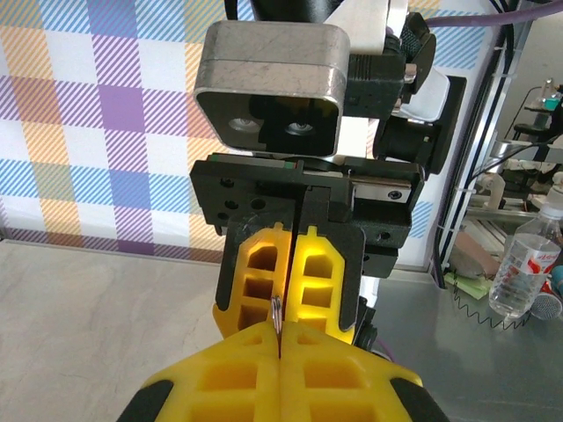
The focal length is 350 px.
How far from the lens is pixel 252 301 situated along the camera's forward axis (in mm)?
127

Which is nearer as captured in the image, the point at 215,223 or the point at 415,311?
the point at 215,223

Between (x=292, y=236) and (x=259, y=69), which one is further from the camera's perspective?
(x=292, y=236)

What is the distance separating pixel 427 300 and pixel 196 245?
51.8cm

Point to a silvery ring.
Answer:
[278,315]

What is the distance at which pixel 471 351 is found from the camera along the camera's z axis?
0.58 meters

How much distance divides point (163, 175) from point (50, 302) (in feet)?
1.05

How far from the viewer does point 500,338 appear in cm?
61.0

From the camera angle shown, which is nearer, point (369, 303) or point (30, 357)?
point (369, 303)

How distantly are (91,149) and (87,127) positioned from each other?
0.05 m

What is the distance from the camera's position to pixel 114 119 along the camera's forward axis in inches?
27.72

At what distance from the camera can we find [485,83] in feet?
1.98

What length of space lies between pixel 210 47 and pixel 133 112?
681mm

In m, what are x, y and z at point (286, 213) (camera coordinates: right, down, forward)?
(0.004, 0.000, 0.140)

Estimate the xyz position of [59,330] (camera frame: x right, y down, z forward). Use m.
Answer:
(-0.346, 0.188, 0.545)

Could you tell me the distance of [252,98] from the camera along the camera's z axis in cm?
9.1

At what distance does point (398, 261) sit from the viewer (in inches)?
31.22

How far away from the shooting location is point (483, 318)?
0.65 meters
